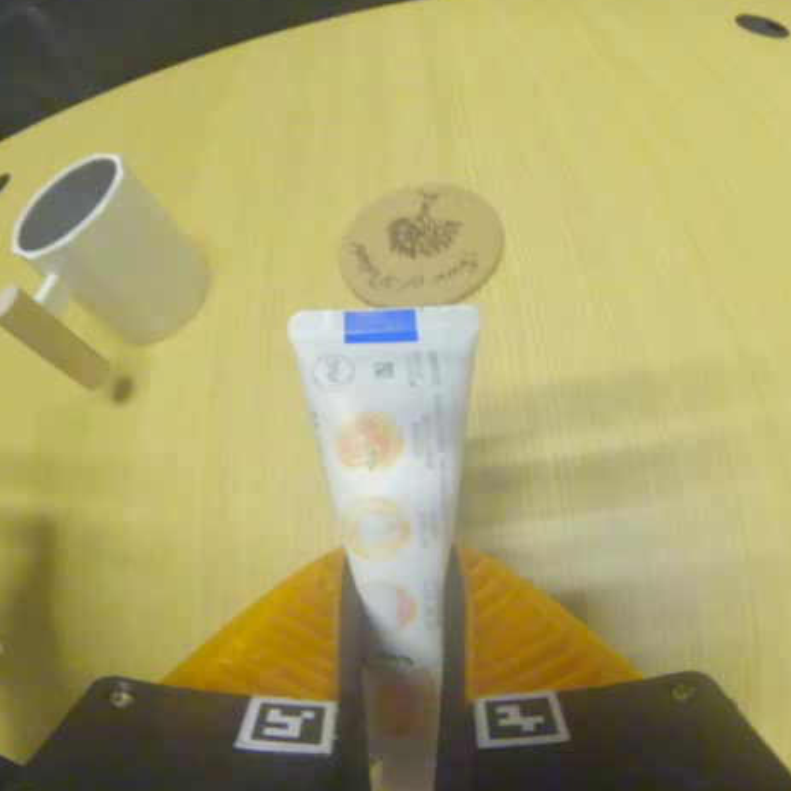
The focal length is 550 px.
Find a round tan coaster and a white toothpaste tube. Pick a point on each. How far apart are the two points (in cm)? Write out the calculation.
Round tan coaster: pixel (422, 241), depth ≈ 30.8 cm
White toothpaste tube: pixel (385, 361), depth ≈ 10.5 cm
Gap in the image plane ≈ 6.7 cm
Depth gap = 30.8 - 10.5 = 20.3 cm
Straight-line distance = sqrt(gap in the image plane^2 + depth gap^2) = sqrt(6.7^2 + 20.3^2) = 21.4 cm
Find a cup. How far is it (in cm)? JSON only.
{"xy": [96, 236], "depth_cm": 23.4}
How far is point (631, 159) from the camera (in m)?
0.310
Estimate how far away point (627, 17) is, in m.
0.413
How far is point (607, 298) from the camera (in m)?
0.262
